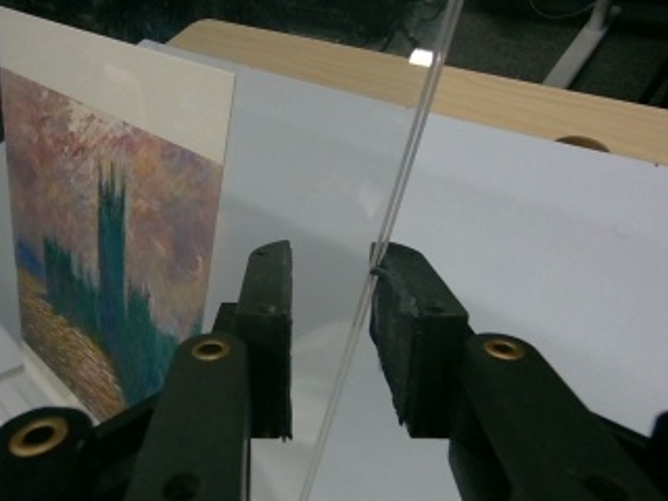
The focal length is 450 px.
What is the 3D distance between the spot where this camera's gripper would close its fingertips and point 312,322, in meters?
0.011

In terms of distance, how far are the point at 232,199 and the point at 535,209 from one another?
0.941 ft

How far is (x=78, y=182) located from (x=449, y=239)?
0.254 meters

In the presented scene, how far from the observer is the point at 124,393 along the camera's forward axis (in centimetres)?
18.0

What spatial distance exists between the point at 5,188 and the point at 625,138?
453 millimetres

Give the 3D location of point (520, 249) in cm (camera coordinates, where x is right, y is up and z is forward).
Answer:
(13.0, 0.1, 32.9)

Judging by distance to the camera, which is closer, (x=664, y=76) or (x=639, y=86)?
(x=664, y=76)

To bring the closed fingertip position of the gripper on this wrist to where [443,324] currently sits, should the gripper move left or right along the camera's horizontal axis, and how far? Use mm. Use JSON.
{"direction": "right", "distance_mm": 19}

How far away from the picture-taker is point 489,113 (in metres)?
0.446

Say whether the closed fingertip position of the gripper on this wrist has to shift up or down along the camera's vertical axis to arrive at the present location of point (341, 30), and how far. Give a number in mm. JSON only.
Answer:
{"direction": "up", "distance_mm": 54}

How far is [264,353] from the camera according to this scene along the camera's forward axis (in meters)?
0.077

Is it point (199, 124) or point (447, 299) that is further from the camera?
point (199, 124)

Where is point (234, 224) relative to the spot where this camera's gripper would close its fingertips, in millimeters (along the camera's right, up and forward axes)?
(-26, 16, 11)

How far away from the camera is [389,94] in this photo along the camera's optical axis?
9.2 cm

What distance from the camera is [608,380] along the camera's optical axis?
26.9 cm

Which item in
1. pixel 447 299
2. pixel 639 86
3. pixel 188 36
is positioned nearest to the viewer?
pixel 447 299

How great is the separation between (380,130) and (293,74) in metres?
0.026

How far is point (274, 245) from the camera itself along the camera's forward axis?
0.367ft

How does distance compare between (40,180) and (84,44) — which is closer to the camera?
(84,44)

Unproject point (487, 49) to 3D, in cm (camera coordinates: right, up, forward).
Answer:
(51.3, 68.0, 157.6)

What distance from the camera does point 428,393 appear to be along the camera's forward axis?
0.081m

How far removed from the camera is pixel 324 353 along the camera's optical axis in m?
0.114

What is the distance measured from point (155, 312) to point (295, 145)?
91mm

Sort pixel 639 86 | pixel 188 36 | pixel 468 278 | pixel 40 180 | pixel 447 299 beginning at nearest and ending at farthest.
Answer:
pixel 447 299 < pixel 188 36 < pixel 40 180 < pixel 468 278 < pixel 639 86

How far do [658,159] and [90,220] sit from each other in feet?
1.376

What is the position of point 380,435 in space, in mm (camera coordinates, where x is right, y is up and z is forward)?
(27, -106, 263)

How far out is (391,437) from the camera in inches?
10.32
